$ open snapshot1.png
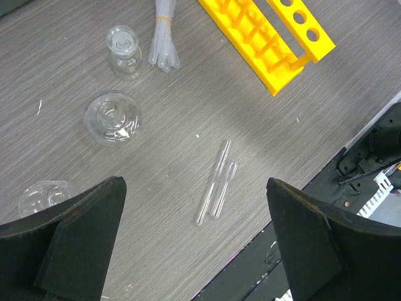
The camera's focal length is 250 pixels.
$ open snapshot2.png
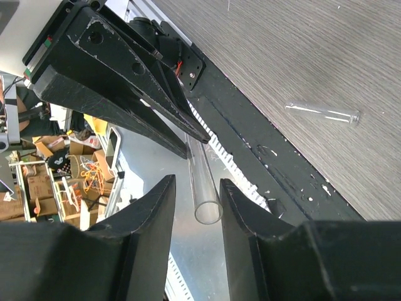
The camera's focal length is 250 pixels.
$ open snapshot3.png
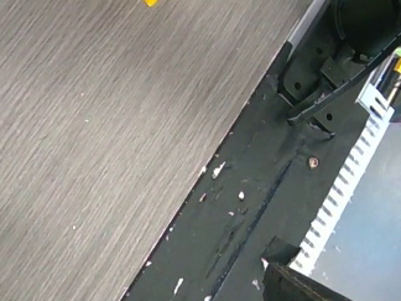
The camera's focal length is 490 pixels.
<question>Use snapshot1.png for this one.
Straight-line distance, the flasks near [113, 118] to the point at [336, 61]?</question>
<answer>42.4cm</answer>
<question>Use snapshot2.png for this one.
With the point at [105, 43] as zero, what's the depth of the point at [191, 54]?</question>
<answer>36.9cm</answer>
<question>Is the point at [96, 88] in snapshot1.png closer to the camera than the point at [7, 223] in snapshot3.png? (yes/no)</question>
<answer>No</answer>
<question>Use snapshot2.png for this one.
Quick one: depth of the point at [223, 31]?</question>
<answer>45.6cm</answer>
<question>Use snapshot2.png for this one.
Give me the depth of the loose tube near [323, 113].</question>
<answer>33.3cm</answer>
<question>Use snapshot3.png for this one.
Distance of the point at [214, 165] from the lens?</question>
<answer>38.5cm</answer>
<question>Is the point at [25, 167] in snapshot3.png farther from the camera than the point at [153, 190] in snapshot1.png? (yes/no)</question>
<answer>No</answer>
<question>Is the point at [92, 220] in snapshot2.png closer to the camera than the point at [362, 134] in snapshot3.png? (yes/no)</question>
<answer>No</answer>
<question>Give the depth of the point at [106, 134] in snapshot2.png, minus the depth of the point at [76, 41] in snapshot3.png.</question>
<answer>60.6cm</answer>
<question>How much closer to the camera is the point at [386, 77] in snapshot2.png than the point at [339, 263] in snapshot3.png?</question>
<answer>15.5cm</answer>
